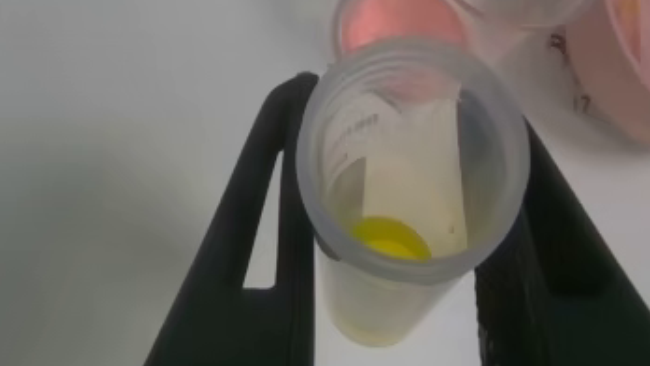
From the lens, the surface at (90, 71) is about 273 millimetres away.
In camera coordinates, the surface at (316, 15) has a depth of 305 millimetres.
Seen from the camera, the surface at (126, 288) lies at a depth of 261 millimetres.
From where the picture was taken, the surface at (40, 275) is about 254 millimetres away.
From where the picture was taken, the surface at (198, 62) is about 286 millimetres away.
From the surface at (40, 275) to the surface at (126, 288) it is 34 millimetres.
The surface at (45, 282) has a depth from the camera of 254 millimetres.
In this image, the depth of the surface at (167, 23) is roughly 286 millimetres.
